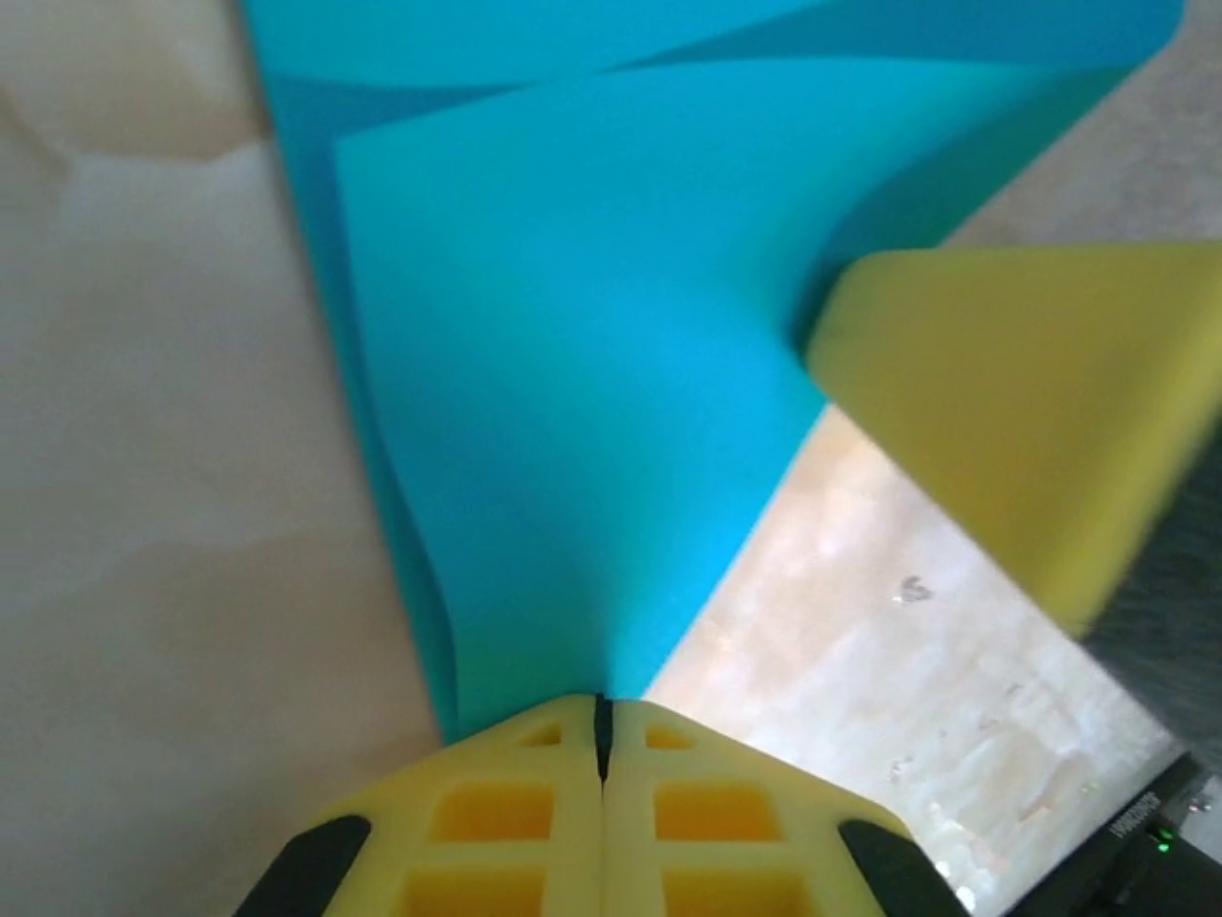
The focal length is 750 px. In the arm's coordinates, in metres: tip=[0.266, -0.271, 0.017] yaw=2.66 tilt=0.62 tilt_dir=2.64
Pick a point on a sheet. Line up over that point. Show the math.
Sheet: pixel (575, 344)
Where the gripper would land: (587, 720)
Gap right in the image ≈ -0.003 m
Gap up in the image ≈ 0.050 m
Image right, in the arm's axes = (cos(yaw), sin(yaw)) = (cos(2.66), sin(2.66)) = (-0.886, 0.463)
Image up, in the arm's axes = (-sin(yaw), cos(yaw)) = (-0.463, -0.886)
Move = gap right × image right + gap up × image up = -0.003 × (-0.886, 0.463) + 0.050 × (-0.463, -0.886) = (-0.020, -0.046) m
New position = tip + move = (0.266, -0.271) + (-0.020, -0.046) = (0.246, -0.317) m
Length of the move = √((-0.020)² + (-0.046)²) = 0.050 m
Lined up before the move (within 0.02 m)? 0.050 ≥ 0.02, so no
